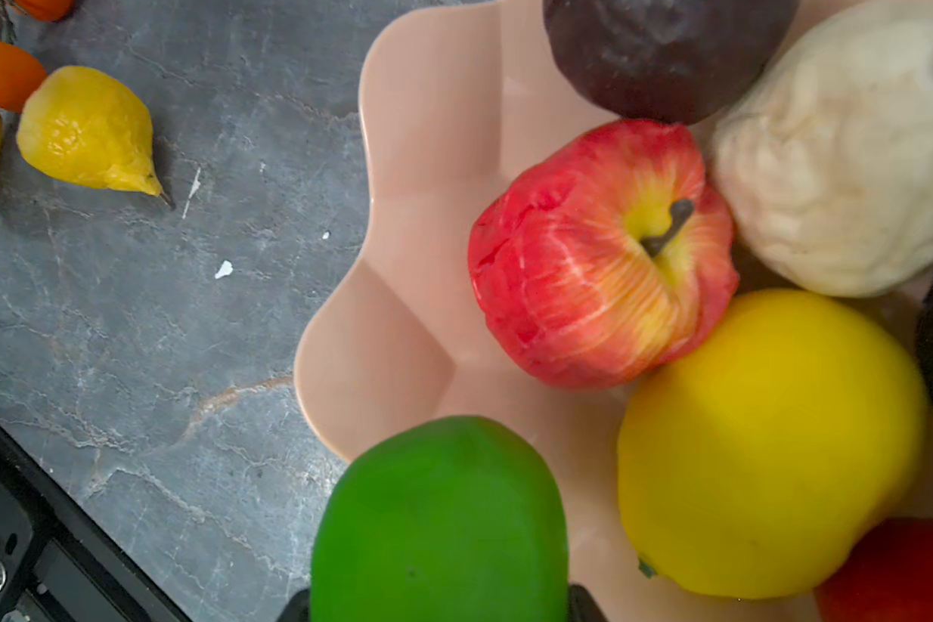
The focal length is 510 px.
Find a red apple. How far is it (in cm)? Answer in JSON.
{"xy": [592, 267], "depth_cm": 11.8}
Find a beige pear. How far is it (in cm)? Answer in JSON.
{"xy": [866, 147], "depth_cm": 10.0}
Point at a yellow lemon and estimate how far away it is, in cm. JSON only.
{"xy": [764, 446], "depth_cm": 11.8}
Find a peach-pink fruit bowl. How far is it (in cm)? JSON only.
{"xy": [403, 132], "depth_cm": 16.2}
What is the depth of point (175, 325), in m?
0.253
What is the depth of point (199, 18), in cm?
26.9
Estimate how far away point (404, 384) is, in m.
0.164
